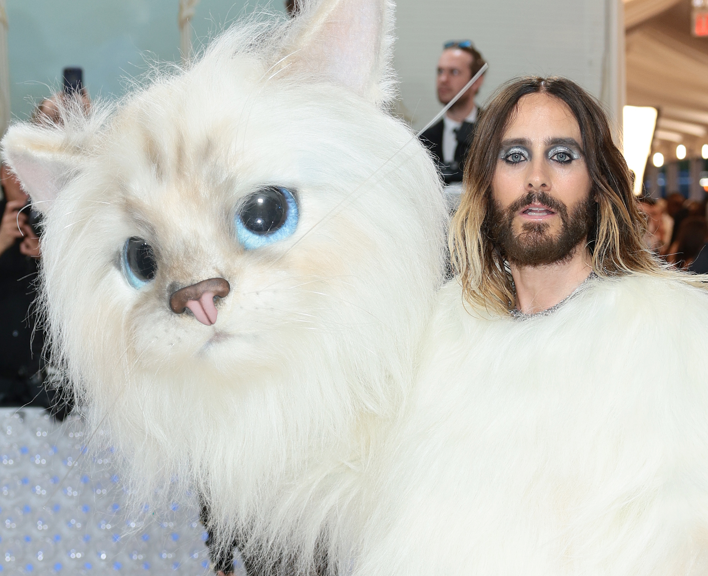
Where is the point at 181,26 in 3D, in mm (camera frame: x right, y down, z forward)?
(-923, -1405, 5638)

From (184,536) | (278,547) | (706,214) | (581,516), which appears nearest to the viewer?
(581,516)

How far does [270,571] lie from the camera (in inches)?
61.5

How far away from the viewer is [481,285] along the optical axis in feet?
4.67

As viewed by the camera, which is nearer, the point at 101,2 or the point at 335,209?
the point at 335,209

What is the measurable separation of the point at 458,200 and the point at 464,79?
1.56m

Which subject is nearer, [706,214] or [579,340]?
[579,340]

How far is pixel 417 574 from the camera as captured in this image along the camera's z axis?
49.0 inches

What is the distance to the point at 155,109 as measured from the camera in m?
1.38

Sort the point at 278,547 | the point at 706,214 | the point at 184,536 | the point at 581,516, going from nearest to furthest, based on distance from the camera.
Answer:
1. the point at 581,516
2. the point at 278,547
3. the point at 184,536
4. the point at 706,214

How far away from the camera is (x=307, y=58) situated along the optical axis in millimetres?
1443

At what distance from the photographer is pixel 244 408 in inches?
51.6

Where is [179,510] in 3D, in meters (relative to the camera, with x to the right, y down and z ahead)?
(-0.27, 0.35, 1.61)

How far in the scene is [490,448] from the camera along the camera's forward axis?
1.26 m

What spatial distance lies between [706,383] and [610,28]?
4.41 meters

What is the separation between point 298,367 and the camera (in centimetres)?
129

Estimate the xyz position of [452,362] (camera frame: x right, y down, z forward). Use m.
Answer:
(0.13, 0.10, 1.35)

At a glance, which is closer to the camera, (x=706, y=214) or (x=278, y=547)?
(x=278, y=547)

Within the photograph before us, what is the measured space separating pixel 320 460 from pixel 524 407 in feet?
0.91

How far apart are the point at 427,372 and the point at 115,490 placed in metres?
1.88

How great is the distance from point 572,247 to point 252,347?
17.8 inches

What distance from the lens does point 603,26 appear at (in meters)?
5.30

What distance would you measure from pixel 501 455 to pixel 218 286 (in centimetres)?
41
